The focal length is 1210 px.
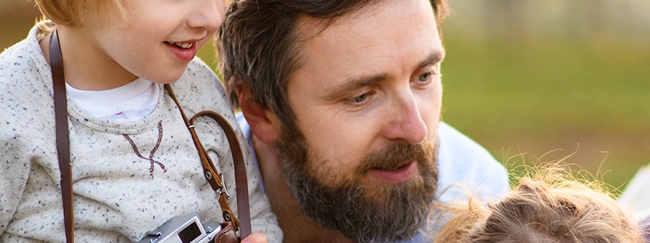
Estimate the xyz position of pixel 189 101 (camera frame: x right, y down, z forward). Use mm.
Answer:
(-294, -42, 2725)

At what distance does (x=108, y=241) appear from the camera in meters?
2.57

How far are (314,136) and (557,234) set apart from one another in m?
0.73

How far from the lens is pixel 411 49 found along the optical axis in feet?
9.36

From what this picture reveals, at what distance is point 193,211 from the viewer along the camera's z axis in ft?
8.62

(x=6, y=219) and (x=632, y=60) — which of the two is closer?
(x=6, y=219)

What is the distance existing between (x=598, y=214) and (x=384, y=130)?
0.59 meters

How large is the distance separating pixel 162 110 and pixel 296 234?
704mm

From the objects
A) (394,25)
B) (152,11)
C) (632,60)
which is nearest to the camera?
(152,11)

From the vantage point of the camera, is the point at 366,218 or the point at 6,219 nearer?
the point at 6,219

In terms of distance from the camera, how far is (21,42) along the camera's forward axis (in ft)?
8.67

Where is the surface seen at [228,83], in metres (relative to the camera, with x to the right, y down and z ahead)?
(-0.25, -0.10, 3.24)

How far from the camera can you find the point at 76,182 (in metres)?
2.50

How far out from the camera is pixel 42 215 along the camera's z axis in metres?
2.49

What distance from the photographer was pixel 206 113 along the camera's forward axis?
8.98ft

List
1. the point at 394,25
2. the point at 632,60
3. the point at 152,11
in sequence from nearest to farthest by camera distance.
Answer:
1. the point at 152,11
2. the point at 394,25
3. the point at 632,60

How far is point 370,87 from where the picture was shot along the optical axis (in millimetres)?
2882

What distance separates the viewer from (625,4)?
27287 millimetres

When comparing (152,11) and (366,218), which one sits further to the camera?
(366,218)

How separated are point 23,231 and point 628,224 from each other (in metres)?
1.25

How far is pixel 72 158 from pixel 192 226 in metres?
0.27

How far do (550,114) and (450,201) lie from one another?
33.6 ft

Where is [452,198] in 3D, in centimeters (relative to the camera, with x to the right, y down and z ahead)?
(33, 20, 309)
